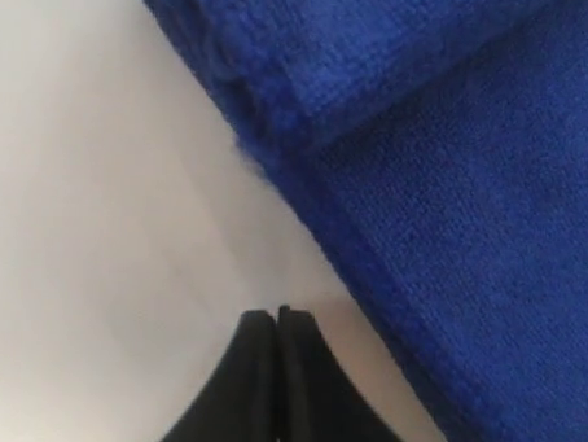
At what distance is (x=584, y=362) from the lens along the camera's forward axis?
131 mm

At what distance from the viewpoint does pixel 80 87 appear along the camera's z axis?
11.6cm

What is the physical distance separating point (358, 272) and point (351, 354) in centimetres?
2.8

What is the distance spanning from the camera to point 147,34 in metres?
0.12

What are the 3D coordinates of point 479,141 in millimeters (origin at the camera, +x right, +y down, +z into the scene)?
(35, -15, 121)

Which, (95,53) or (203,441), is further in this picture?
(95,53)

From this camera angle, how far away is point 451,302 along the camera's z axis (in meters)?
0.12

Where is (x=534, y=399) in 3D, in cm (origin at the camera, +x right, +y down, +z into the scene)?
(4.6, 3.4, 12.7)

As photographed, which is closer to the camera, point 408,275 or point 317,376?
point 317,376

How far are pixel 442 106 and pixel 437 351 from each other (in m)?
0.04

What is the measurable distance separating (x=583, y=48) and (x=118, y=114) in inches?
3.61

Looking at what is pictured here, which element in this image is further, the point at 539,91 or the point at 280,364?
the point at 539,91

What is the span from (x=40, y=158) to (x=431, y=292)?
0.08 m

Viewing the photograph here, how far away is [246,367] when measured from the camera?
0.09 meters

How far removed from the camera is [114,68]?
0.12 metres

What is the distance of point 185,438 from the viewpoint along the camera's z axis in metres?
0.08

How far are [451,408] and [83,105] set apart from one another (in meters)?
0.09

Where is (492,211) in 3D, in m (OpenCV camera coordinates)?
(0.038, -0.002, 0.123)

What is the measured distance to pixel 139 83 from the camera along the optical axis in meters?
0.12

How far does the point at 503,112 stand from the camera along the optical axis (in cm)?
12.3

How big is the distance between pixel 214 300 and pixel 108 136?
3.8 centimetres
